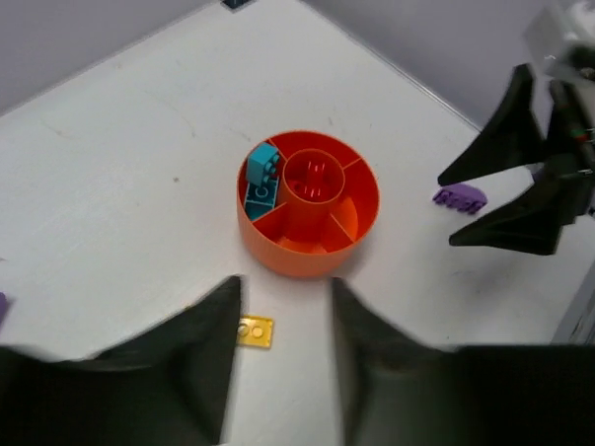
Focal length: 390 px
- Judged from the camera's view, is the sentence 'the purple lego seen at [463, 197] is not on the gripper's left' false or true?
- true
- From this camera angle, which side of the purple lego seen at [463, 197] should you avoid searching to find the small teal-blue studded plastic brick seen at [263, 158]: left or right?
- right
